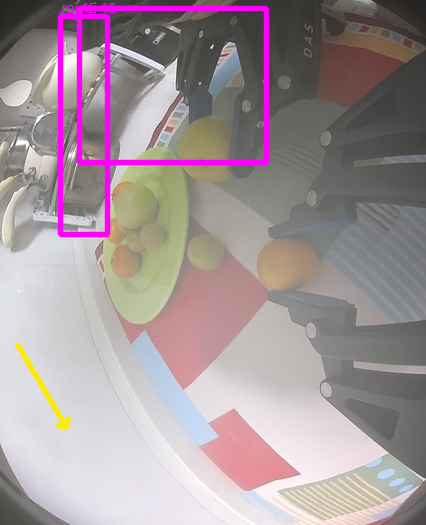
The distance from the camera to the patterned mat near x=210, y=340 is 169 millimetres.
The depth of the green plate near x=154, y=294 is 198 millimetres.
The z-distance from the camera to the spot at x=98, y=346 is 224 millimetres.
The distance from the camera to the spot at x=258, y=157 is 141 millimetres.
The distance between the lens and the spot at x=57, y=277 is 265 millimetres.
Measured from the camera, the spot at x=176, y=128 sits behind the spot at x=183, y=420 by 35 millimetres.
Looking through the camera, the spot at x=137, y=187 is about 191 millimetres away.
